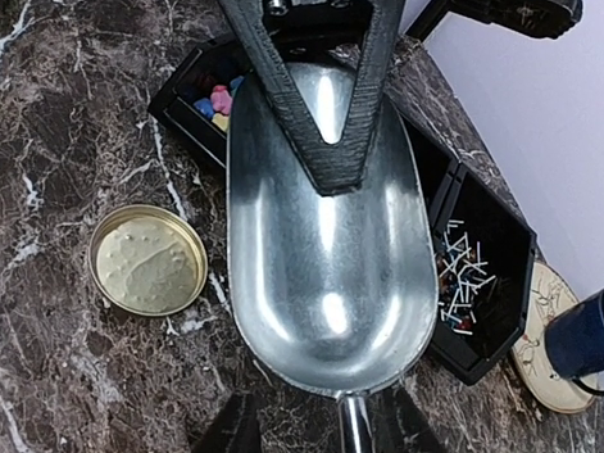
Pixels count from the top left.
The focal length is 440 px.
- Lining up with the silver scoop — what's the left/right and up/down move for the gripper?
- 0.4 centimetres to the right, 0.5 centimetres up
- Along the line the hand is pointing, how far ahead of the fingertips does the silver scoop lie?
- 4.6 centimetres
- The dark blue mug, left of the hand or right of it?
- right
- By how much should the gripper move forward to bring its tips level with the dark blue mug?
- 21.7 centimetres
